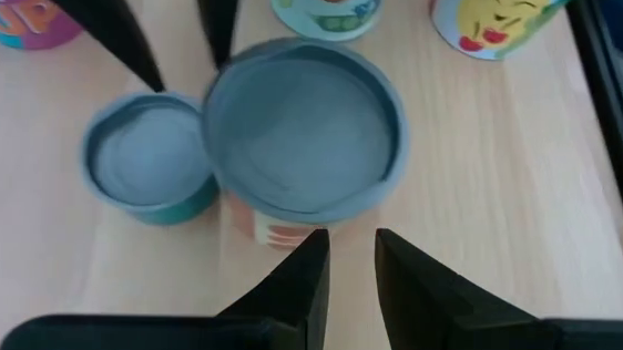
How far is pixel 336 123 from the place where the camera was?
0.117 metres

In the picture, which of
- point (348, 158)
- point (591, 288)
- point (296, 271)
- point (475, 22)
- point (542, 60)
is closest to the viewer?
point (296, 271)

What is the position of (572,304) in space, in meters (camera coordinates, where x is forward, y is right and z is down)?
(0.161, 0.120, 0.059)

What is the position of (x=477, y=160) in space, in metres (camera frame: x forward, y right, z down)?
(0.181, 0.084, -0.008)

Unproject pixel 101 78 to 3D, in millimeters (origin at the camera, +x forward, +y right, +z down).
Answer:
(220, -128, -59)

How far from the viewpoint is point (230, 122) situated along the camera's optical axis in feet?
0.369

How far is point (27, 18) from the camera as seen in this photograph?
0.654ft

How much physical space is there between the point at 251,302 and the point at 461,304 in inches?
1.44

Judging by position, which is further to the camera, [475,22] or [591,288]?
[475,22]

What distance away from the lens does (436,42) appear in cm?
20.5

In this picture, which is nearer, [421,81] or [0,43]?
[421,81]

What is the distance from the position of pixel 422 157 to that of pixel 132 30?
13.4 centimetres

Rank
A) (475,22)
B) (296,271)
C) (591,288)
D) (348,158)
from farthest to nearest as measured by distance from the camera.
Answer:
1. (475,22)
2. (591,288)
3. (348,158)
4. (296,271)

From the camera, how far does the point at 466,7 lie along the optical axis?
0.185 meters

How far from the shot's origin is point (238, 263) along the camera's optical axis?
14.8cm

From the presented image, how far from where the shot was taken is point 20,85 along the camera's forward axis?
0.212m

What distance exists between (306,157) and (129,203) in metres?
0.102

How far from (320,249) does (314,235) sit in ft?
0.037

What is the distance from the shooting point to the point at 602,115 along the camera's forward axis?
266 millimetres

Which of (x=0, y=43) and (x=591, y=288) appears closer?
(x=591, y=288)

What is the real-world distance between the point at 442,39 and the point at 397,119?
11.7 centimetres

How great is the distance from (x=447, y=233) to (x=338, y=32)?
0.118m

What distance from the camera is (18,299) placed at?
0.570 ft
